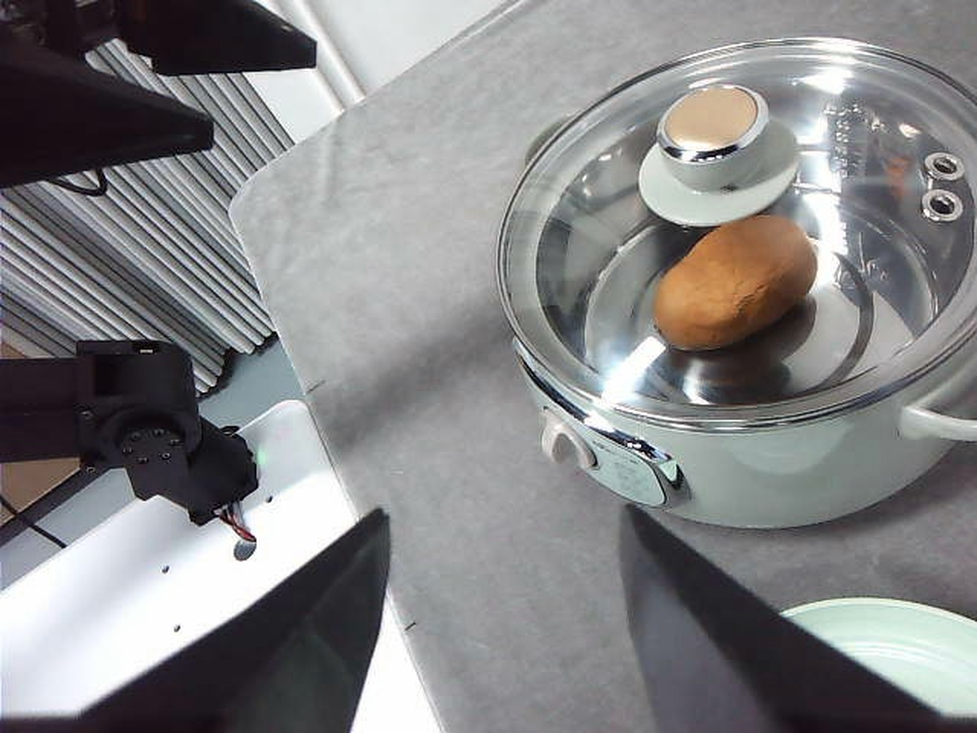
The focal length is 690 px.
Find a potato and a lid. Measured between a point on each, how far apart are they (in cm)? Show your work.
Potato: pixel (751, 268), depth ≈ 36.0 cm
Lid: pixel (880, 194), depth ≈ 37.1 cm
Gap in the image plane ≈ 8.3 cm
Depth gap = 37.1 − 36.0 = 1.1 cm
Total distance = √(gap in the image plane² + depth gap²) = √(8.3² + 1.1²) = 8.4 cm
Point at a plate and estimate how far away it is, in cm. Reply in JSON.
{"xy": [918, 645], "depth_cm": 32.3}
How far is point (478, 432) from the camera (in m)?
0.488
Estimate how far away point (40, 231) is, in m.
1.303
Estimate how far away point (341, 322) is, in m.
0.598
